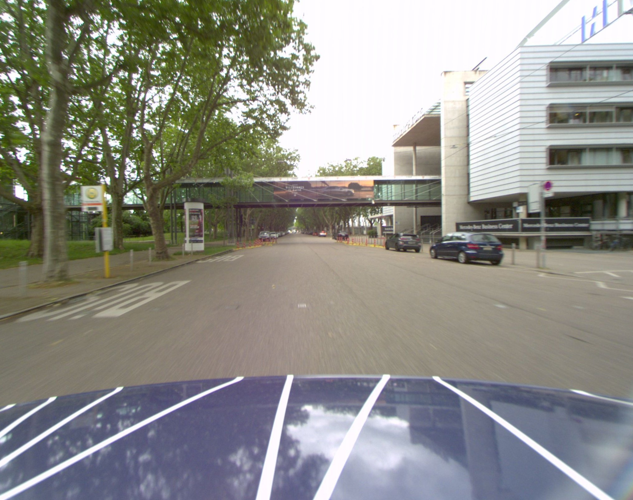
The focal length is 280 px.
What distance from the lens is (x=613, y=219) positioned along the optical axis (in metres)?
21.0

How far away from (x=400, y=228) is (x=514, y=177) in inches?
874

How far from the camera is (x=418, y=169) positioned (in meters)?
43.8

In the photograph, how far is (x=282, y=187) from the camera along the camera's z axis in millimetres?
33525

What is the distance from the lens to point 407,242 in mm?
22753

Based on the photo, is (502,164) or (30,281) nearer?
(30,281)

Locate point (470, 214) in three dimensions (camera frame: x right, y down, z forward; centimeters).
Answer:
(1508, -366, 2990)

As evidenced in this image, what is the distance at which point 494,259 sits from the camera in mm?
13975

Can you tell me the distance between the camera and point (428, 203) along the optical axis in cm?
3834

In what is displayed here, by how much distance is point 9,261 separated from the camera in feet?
43.5

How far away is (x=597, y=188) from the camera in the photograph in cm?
2199

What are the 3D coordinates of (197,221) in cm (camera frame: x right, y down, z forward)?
(-884, -207, 2000)

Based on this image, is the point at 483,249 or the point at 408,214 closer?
the point at 483,249

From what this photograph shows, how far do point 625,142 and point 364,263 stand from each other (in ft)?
74.3

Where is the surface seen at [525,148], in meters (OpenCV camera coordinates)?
(14.63, -7.27, 21.36)

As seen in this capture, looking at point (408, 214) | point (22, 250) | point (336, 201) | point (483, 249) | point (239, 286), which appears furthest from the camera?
point (408, 214)

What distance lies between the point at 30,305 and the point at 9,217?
37197mm

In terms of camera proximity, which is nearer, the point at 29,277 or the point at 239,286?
the point at 239,286

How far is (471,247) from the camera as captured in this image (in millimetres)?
14063

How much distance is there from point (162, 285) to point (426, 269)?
10.4 metres

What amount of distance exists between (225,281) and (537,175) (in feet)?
76.0

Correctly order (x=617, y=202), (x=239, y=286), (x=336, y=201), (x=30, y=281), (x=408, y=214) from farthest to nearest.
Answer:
1. (x=408, y=214)
2. (x=336, y=201)
3. (x=617, y=202)
4. (x=30, y=281)
5. (x=239, y=286)

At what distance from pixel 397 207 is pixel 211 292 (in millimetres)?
39802
